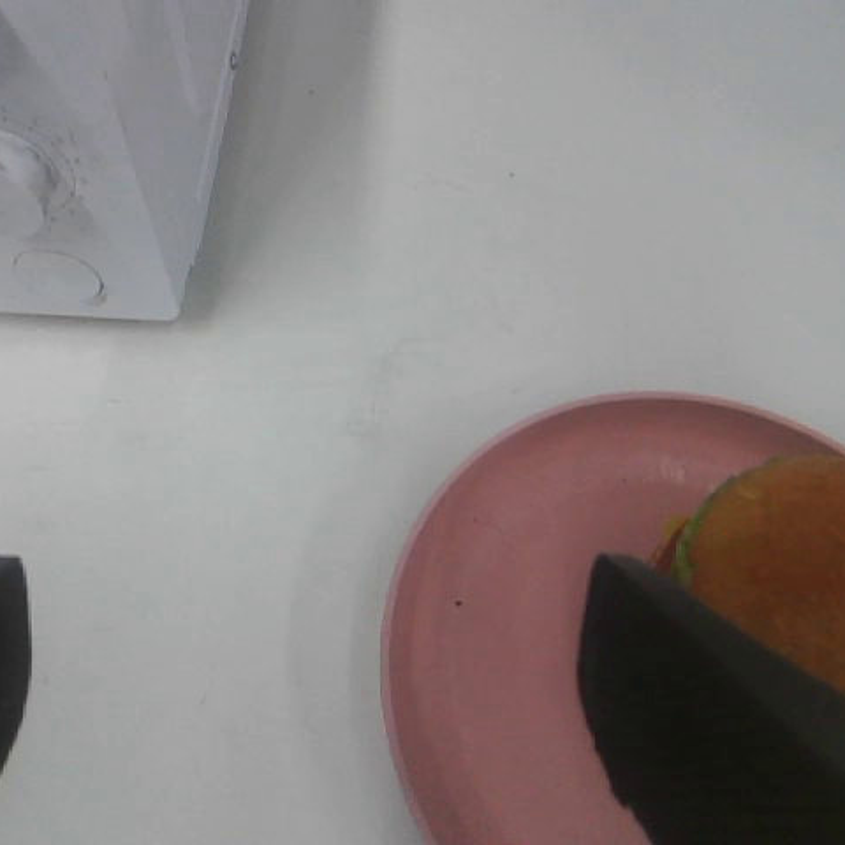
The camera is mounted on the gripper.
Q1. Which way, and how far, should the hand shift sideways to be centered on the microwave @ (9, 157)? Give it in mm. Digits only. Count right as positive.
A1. -94

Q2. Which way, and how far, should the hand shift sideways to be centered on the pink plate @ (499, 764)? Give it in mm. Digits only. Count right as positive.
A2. +69

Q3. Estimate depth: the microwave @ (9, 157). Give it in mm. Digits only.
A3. 293

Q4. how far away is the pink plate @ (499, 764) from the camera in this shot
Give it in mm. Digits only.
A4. 301

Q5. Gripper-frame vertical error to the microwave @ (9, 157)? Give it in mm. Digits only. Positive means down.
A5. -39

